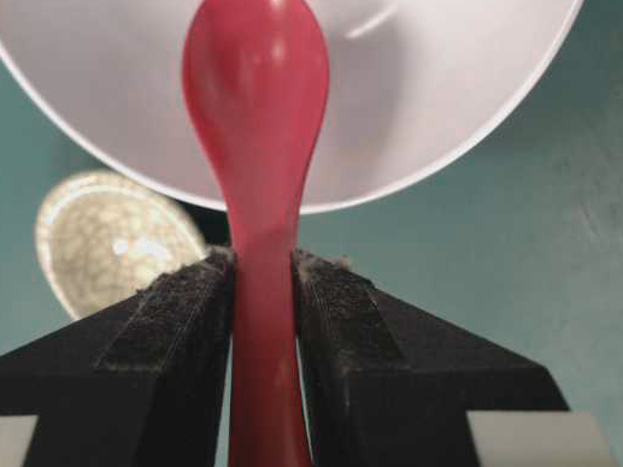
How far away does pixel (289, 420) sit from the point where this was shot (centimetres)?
About 14.4 centimetres from the camera.
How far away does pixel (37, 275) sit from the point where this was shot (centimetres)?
About 32.0 centimetres from the camera.
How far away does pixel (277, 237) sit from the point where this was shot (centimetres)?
About 16.2 centimetres from the camera.
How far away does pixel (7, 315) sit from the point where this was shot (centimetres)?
About 33.5 centimetres from the camera.
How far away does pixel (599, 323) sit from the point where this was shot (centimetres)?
About 27.8 centimetres from the camera.
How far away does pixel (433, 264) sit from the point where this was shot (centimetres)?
About 27.8 centimetres from the camera.
